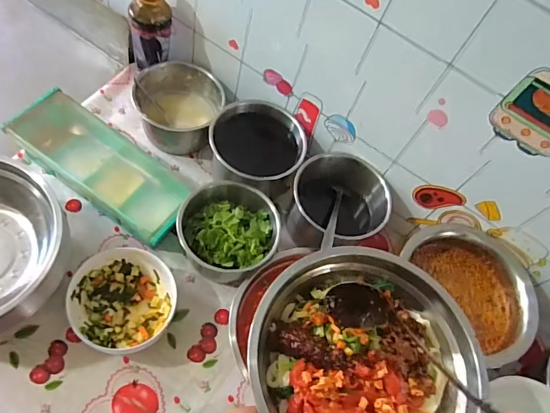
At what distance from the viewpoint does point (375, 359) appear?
1.409 feet

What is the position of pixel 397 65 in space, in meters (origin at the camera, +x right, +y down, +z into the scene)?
(0.158, -0.181, 0.591)

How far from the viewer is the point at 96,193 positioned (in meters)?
0.638

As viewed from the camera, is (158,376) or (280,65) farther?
(280,65)

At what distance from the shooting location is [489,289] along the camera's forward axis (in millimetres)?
696

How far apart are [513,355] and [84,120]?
0.748 metres

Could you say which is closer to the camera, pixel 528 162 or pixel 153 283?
pixel 528 162

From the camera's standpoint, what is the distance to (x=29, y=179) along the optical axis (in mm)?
553

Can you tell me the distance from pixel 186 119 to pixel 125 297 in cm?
35.1

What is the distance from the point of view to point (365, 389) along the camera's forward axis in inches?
16.58

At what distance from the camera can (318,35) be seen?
0.629m

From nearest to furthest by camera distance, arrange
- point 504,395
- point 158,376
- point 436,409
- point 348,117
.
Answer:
point 436,409
point 504,395
point 158,376
point 348,117

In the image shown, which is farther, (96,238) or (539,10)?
(96,238)

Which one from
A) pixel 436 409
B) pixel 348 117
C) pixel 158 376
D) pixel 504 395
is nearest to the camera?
pixel 436 409

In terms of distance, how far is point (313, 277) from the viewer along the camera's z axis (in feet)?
1.592

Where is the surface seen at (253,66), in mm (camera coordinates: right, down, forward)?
(-38, -227, 732)

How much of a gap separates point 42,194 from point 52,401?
0.914 ft

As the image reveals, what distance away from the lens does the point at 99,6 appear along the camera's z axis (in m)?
0.802

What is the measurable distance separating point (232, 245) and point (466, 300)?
37.4cm

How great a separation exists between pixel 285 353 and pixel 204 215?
29.8 cm

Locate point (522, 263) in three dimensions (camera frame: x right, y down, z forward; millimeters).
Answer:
(383, 93, 690)

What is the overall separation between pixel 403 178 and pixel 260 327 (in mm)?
416

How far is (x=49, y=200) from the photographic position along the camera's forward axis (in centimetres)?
56.2
